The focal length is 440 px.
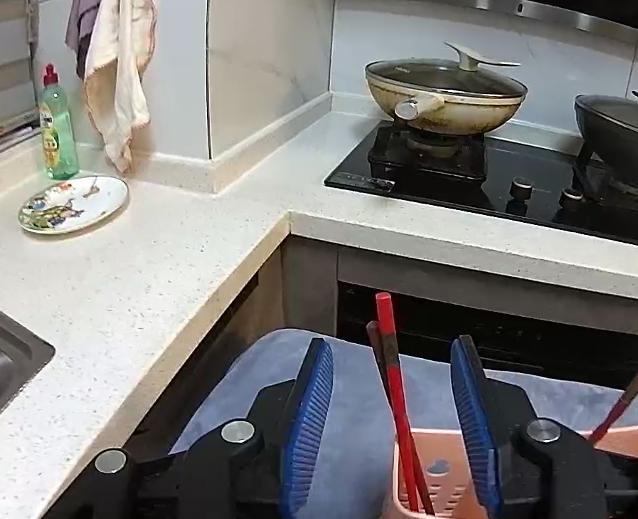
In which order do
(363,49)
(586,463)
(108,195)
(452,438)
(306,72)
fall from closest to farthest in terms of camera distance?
(586,463) < (452,438) < (108,195) < (306,72) < (363,49)

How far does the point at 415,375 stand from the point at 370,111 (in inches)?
33.34

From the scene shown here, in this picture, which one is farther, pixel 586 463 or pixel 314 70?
pixel 314 70

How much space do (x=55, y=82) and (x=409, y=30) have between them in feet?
2.729

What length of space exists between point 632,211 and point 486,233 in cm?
35.8

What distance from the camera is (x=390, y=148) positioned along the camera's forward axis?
84.2cm

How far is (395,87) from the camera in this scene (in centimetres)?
70.7

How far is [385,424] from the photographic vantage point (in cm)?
41.1

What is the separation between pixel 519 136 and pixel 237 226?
30.57 inches

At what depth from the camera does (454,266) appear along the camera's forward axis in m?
0.616

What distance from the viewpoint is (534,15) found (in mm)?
803

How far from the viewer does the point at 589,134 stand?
27.06 inches

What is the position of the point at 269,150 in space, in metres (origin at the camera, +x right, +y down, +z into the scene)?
(-0.102, -0.213, 0.846)

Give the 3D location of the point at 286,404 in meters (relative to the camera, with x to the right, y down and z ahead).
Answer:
(-0.008, 0.031, 0.091)

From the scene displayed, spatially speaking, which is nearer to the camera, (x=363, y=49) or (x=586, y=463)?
(x=586, y=463)

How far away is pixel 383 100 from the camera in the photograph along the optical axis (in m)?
0.759

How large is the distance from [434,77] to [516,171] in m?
0.272

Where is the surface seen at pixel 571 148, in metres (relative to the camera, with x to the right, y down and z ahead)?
(0.632, -0.280, 0.949)

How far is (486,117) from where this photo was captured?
27.44 inches

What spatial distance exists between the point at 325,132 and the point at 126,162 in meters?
0.470

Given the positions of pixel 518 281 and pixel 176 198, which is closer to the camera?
pixel 518 281

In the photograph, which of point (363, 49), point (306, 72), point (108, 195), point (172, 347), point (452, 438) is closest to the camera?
point (452, 438)

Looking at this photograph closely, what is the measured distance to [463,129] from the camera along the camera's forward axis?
72.3 centimetres
